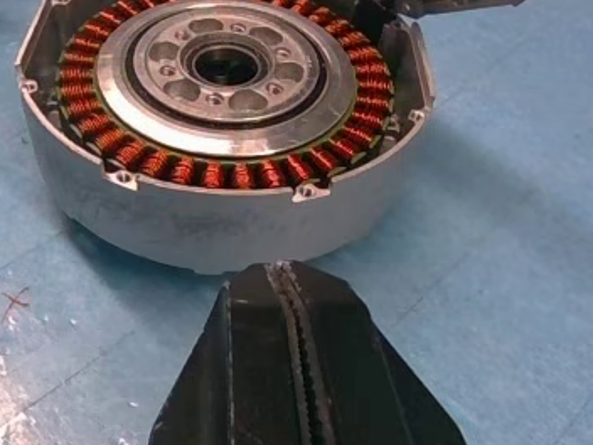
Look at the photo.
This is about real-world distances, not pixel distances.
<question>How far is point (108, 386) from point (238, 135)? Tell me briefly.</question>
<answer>Between point (108, 386) and point (238, 135), the distance is 5.9 cm.</answer>
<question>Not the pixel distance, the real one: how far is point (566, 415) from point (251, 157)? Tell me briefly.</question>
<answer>Going straight from point (566, 415) to point (251, 157) covers 8.3 cm.</answer>
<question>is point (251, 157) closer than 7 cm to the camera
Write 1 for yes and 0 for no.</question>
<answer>0</answer>
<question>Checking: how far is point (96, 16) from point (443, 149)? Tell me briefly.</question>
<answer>distance from point (96, 16) to point (443, 149) is roughly 10.0 cm</answer>
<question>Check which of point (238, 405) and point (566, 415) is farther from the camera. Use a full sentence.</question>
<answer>Given point (238, 405) and point (566, 415), the farther one from the lens is point (566, 415).</answer>
